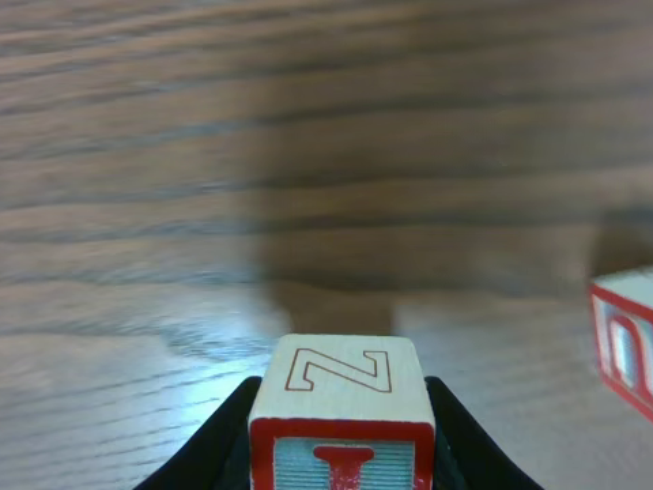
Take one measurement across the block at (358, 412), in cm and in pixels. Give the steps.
True span ≈ 2.9 cm
Endpoints: (250, 412), (431, 412)
Apparent span = 431 - 250 = 181 px
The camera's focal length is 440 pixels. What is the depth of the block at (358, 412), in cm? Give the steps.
Depth = focal length × true span / apparent span = 440 × 2.9 / 181 = 7.0 cm
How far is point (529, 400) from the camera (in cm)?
12.4
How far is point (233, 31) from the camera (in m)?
0.111
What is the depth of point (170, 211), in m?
0.118
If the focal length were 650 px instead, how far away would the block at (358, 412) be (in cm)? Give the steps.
Depth = focal length × true span / apparent span = 650 × 2.9 / 181 = 10.4 cm
